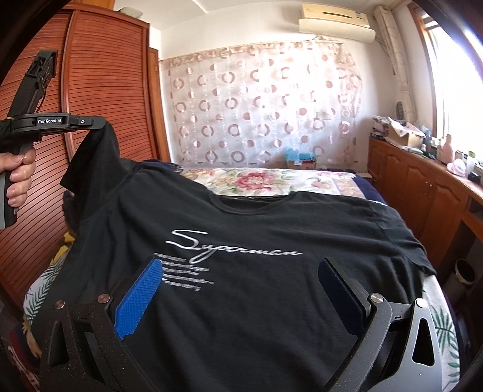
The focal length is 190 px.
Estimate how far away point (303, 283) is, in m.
0.218
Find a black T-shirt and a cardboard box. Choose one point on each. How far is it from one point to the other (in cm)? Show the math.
Black T-shirt: pixel (240, 313), depth ≈ 18.8 cm
Cardboard box: pixel (301, 165), depth ≈ 170.3 cm
Offset in the image plane ≈ 73.2 cm
Depth offset = 170.3 - 18.8 = 151.5 cm
Straight-line distance = √(offset in the image plane² + depth offset²) = √(73.2² + 151.5²) = 168.3 cm
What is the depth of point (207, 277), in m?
0.231
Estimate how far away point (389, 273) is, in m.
0.191
